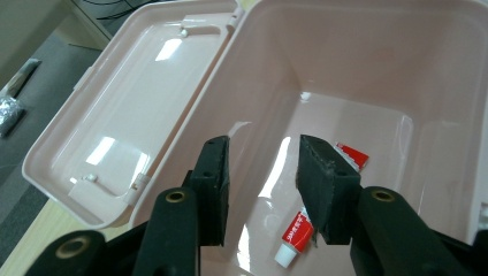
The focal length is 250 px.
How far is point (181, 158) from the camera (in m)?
0.173
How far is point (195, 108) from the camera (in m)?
0.173
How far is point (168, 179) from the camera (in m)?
0.166
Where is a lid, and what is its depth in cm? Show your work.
Location: (286, 255)
Edge pixels: (279, 262), (290, 247)
Size in the image = sqrt((290 - 279)**2 + (262 - 247)**2) = 19 px
Actual size ~ 1.7 cm
Depth = focal length * actual size / size in the image = 250 * 1.7 / 19 = 22.4 cm
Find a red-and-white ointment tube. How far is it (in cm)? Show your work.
Location: (297, 236)
Edge pixels: (286, 232), (305, 244)
Size in the image = sqrt((305 - 286)**2 + (244 - 232)**2) = 22 px
Actual size ~ 1.9 cm
Depth = focal length * actual size / size in the image = 250 * 1.9 / 22 = 21.6 cm
